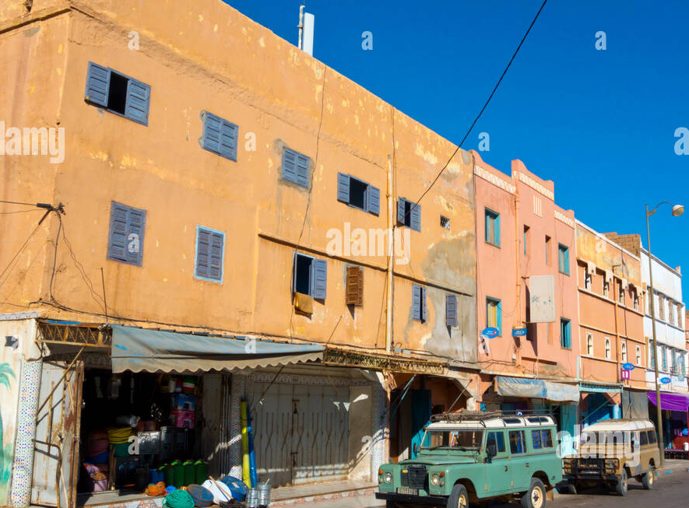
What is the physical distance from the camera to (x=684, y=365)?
51383mm

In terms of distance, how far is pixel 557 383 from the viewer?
95.7 feet

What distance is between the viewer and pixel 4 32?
15.4 meters

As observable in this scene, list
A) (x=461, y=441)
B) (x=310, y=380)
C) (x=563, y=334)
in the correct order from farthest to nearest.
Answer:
(x=563, y=334), (x=310, y=380), (x=461, y=441)

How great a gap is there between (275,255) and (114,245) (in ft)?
16.4

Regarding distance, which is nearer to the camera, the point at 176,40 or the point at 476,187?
the point at 176,40

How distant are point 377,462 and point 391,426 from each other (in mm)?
2947

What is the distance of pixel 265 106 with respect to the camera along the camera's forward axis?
748 inches

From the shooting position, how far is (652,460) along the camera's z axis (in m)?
24.7

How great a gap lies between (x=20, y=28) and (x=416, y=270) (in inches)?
544

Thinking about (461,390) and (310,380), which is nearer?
(310,380)

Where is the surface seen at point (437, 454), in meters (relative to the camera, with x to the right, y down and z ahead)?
(2.07, 4.48, 15.64)

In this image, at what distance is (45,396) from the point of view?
1332 centimetres

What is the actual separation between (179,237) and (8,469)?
5.88 m

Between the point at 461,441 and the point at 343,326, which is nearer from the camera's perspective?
the point at 461,441

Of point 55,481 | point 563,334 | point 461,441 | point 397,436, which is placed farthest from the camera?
point 563,334

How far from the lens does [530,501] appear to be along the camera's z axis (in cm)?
1658

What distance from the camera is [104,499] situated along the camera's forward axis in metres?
14.3

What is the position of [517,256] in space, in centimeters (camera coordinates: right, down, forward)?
(746, 11, 3042)

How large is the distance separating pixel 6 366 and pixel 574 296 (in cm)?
2771

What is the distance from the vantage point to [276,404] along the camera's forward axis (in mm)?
19231

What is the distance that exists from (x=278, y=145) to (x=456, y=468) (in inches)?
381

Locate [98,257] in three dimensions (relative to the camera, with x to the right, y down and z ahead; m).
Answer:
(-4.92, 0.09, 14.41)
